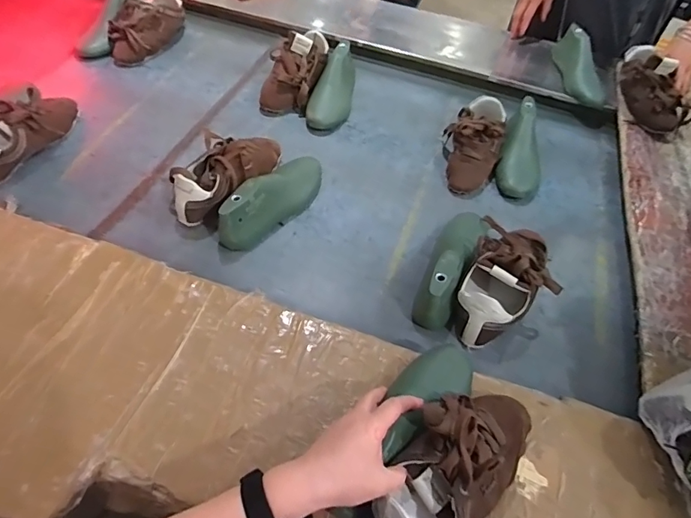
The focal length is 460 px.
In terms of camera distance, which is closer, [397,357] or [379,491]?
[379,491]

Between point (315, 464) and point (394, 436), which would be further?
point (394, 436)

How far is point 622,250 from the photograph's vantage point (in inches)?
32.81

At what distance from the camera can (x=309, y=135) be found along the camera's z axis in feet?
3.139

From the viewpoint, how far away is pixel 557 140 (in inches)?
40.99

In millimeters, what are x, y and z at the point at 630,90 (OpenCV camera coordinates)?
(650, -385, 1037)

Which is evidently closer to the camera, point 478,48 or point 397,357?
point 397,357

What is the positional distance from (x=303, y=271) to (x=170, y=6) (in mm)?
839

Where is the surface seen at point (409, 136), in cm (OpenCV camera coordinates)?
(13.5, -25.8, 96.0)

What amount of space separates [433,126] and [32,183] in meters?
0.785

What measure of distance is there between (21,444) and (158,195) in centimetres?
44.6

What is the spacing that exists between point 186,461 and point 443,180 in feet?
2.191

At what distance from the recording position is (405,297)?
0.728 meters

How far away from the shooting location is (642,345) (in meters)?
0.680

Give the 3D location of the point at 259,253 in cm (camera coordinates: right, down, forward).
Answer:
(-14.5, -1.0, 76.6)

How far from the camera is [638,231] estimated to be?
821 mm

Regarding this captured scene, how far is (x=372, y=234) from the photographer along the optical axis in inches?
31.67

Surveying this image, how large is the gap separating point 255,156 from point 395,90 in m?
0.374

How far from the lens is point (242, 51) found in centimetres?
115.7

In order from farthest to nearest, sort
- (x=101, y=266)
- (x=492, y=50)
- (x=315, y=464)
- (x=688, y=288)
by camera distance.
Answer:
(x=492, y=50) > (x=688, y=288) > (x=101, y=266) > (x=315, y=464)

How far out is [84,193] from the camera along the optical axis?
0.813 metres

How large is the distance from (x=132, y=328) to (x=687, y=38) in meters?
1.256

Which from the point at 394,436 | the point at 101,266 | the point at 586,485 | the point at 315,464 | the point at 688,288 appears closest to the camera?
the point at 315,464
